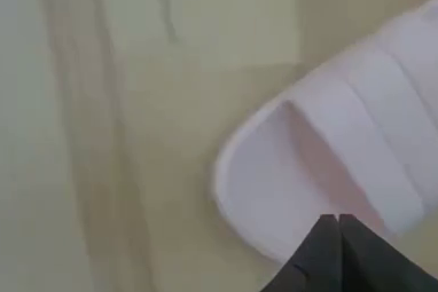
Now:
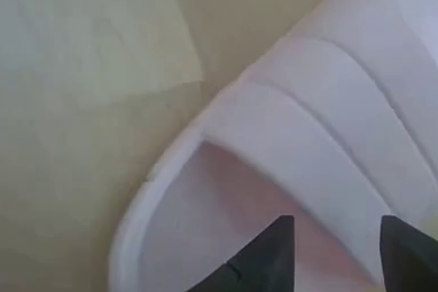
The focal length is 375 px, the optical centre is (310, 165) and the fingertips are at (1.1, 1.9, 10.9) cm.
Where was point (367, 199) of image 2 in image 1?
[392, 171]
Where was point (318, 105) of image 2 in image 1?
[367, 97]
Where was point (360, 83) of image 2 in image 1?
[401, 87]
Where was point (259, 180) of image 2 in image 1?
[321, 140]
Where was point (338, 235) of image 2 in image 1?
[365, 191]
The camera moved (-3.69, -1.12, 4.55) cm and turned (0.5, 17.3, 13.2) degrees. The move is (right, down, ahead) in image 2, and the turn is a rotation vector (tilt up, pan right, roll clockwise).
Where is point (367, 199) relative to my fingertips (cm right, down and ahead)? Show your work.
In image 1: (392, 171)
Lens distortion: small
With the camera's turn undone = (392, 171) rotated by (-0.5, -17.3, -13.2) degrees = (278, 169)
Shift in x = 278 - 367 = -89 px
Pixels from centre = 278 - 310 = -32 px
Depth = (focal length × move right - pixels from centre × move ahead) / shift = (375 × (-3.69) - (-32) × 4.55) / (-89) = (-1383.75 - (-145.6)) / (-89) = -1238.15 / (-89) = 13.9 cm
Right of the camera = (x - centre x) × depth / focal length = (367 - 310) × 13.9 / 375 = 2.1 cm
Down from the camera = (y - centre y) × depth / focal length = (199 - 165) × 13.9 / 375 = 1.3 cm
Offset = (right, down, depth) - fingertips = (2.1, 1.3, 13.9) - (1.1, 1.9, 10.9) = (1.0, -0.6, 3.0) cm
If I closed now, would that point be between the fingertips? no
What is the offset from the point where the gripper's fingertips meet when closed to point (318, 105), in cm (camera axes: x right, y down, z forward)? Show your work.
In image 1: (367, 97)
Lens distortion: small
With the camera's turn undone = (367, 97) rotated by (-0.5, -17.3, -13.2) degrees = (237, 102)
Shift in x = 237 - 318 = -81 px
Pixels from centre = 237 - 310 = -73 px
Depth = (focal length × move right - pixels from centre × move ahead) / shift = (375 × (-3.69) - (-73) × 4.55) / (-81) = (-1383.75 - (-332.15)) / (-81) = -1051.6 / (-81) = 13.0 cm
Right of the camera = (x - centre x) × depth / focal length = (318 - 310) × 13.0 / 375 = 0.3 cm
Down from the camera = (y - centre y) × depth / focal length = (105 - 165) × 13.0 / 375 = -2.1 cm
Offset = (right, down, depth) - fingertips = (0.3, -2.1, 13.0) - (1.1, 1.9, 10.9) = (-0.8, -4.0, 2.1) cm
If I closed now, would that point be between the fingertips? no
